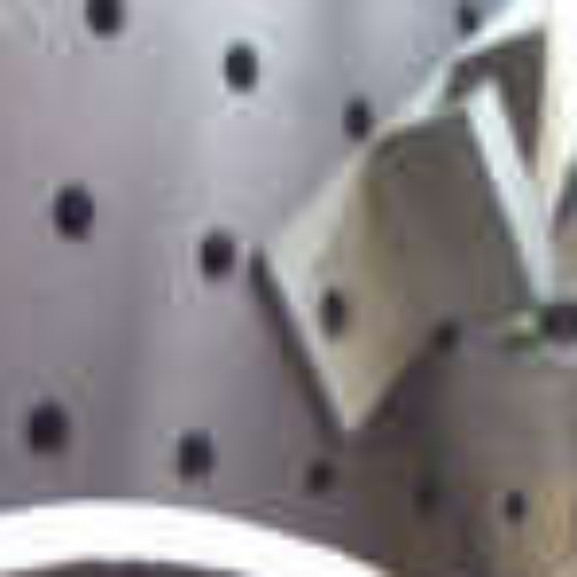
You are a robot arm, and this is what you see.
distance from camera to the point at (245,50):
5.2 in
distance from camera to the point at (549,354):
4.7 in
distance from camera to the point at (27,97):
4.4 in
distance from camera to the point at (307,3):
5.4 in
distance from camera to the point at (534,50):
5.2 in
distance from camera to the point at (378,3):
5.7 in
